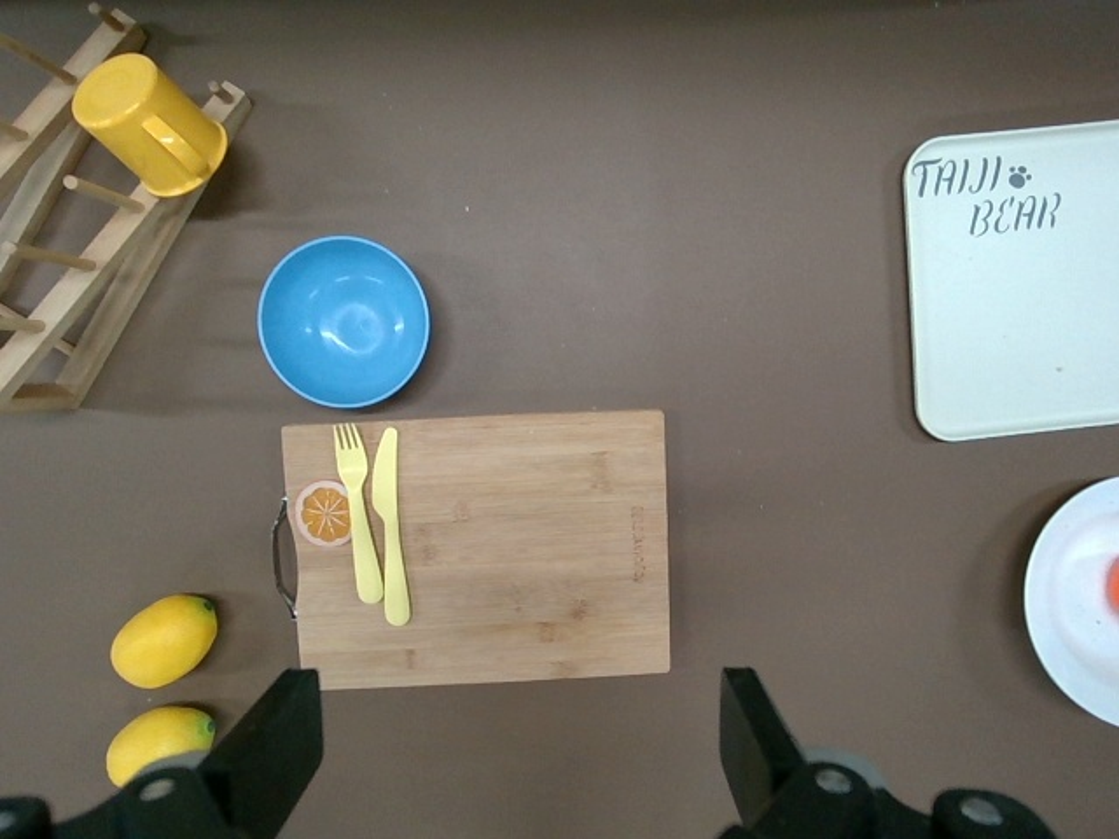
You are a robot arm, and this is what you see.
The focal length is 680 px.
**Does dragging the plate @ 343,318 rightward take it away from the middle of the image?
[A] yes
[B] no**
[B] no

**To push the plate @ 343,318 off the nearer of the photo's left and right edges, which side of it do I poke, right or left?
[A] right
[B] left**
[A] right

**Is the orange @ 320,506 neither right of the centre nor in the exact middle of the photo?
[A] yes
[B] no**
[A] yes

